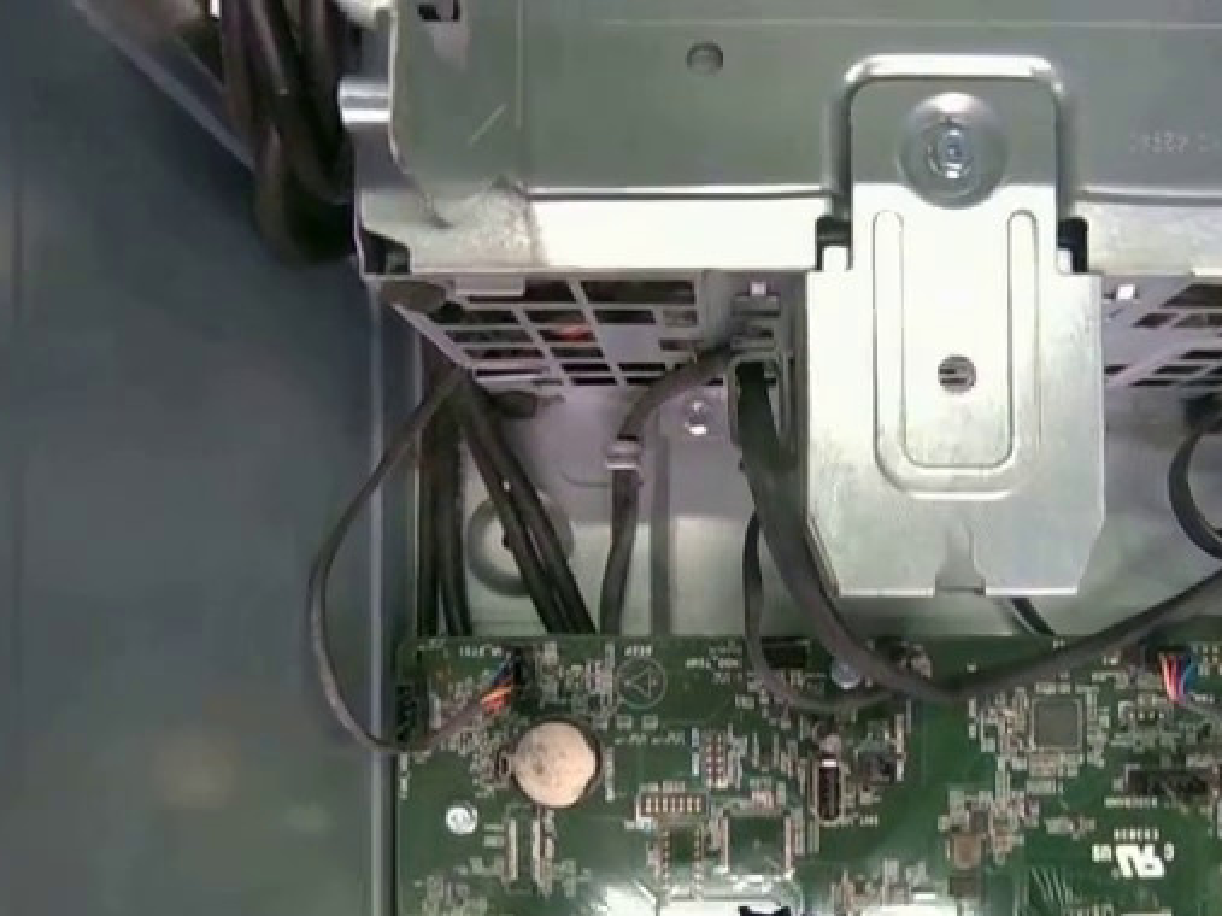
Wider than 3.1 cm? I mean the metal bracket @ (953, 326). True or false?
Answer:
true
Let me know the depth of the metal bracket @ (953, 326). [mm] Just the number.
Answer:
156
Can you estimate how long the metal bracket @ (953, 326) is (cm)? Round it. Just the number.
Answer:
9
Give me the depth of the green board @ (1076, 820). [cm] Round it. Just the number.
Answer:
24
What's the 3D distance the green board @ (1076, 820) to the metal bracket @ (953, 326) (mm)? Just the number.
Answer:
139
